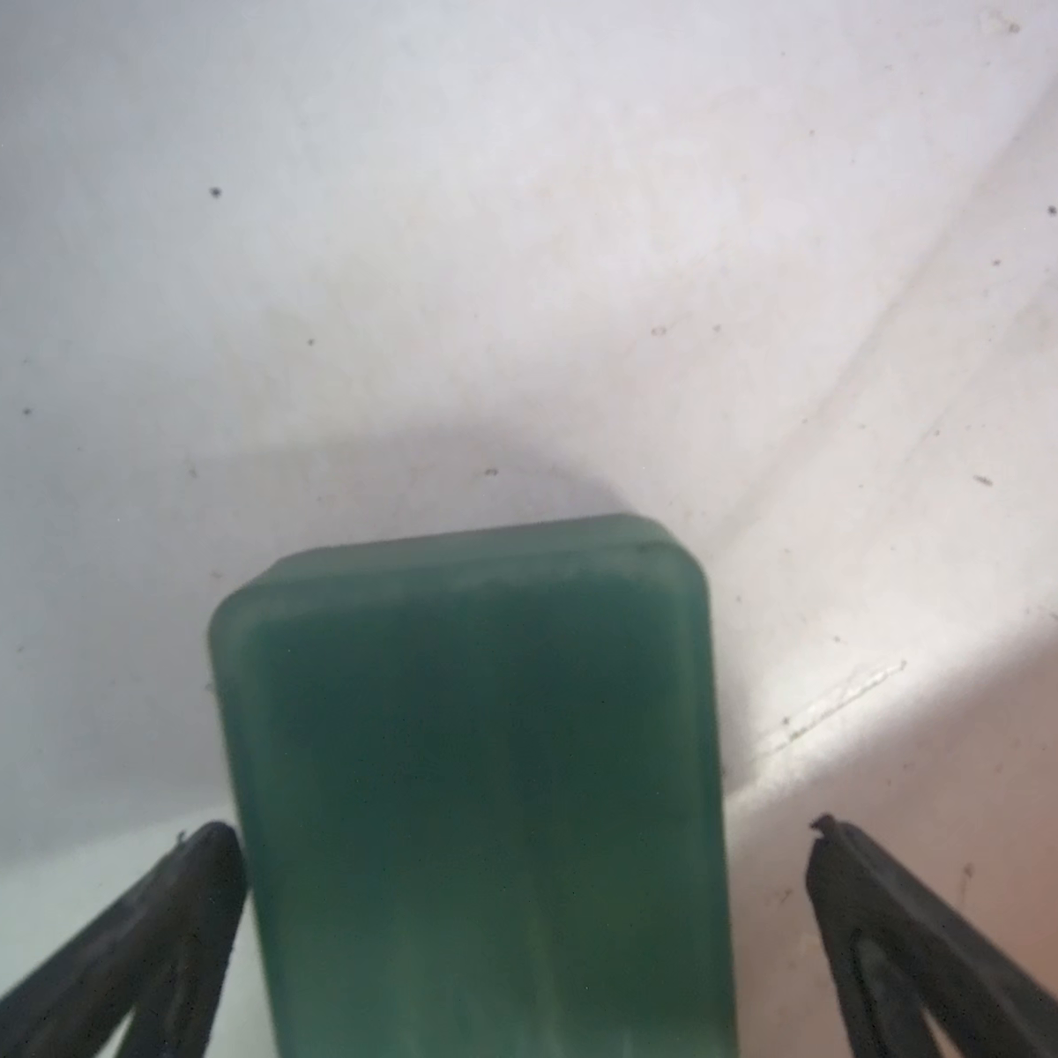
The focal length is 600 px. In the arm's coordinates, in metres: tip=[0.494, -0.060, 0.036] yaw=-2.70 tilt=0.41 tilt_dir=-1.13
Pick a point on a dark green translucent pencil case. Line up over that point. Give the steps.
Dark green translucent pencil case: pixel (476, 733)
Spot straight below the gripper: (539, 857)
Gap right in the image ≈ -0.008 m
Gap up in the image ≈ 0.025 m
Image right, in the arm's axes = (cos(yaw), sin(yaw)) = (cos(-2.70), sin(-2.70)) = (-0.904, -0.427)
Image up, in the arm's axes = (-sin(yaw), cos(yaw)) = (0.427, -0.904)
Move = gap right × image right + gap up × image up = -0.008 × (-0.904, -0.427) + 0.025 × (0.427, -0.904) = (0.018, -0.019) m
Goal = tip + move = (0.494, -0.060) + (0.018, -0.019) = (0.512, -0.079) m
Length of the move = √(0.018² + (-0.019)²) = 0.026 m
Lined up before moving (within 0.02 m)? 0.026 ≥ 0.02, so no
